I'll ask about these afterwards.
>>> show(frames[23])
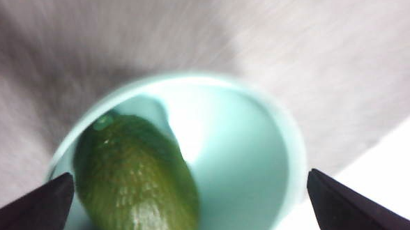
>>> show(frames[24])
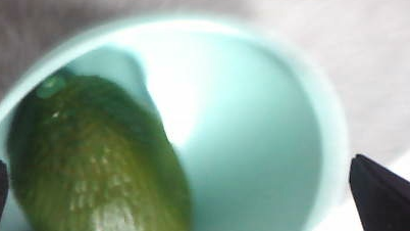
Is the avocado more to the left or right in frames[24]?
left
